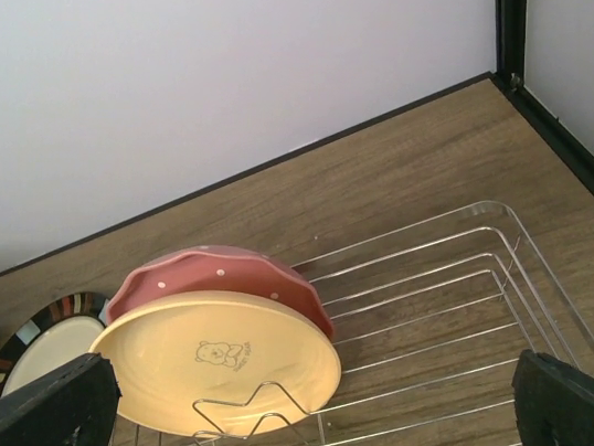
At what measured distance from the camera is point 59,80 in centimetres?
55.9

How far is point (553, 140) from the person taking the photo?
52.5 cm

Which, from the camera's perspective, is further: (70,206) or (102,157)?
(70,206)

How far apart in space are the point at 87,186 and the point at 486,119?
60.0 centimetres

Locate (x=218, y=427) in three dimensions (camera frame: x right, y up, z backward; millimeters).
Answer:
(-71, -186, -390)

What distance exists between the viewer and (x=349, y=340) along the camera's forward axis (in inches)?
17.41

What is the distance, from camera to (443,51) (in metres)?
0.616

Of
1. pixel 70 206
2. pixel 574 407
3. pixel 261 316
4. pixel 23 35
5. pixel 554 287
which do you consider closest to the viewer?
pixel 574 407

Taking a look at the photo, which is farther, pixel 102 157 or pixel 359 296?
pixel 102 157

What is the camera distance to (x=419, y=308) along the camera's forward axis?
43.8cm

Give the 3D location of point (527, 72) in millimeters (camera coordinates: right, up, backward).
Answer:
(337, 220, -618)

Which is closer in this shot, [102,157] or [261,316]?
[261,316]

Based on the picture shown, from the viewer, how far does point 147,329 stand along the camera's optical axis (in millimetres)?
329

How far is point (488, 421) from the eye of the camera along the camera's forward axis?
1.163 ft

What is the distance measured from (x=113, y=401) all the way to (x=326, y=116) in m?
0.611

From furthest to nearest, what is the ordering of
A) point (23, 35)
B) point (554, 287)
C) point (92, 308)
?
point (92, 308), point (23, 35), point (554, 287)

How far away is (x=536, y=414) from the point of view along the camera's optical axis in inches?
3.31

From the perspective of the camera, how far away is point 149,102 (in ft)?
1.973

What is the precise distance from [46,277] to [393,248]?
0.564 m

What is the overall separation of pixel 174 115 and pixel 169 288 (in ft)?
1.130

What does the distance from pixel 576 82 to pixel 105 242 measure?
707 mm

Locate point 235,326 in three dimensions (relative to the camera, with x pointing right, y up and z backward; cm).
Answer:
(-4.8, -8.1, -34.1)
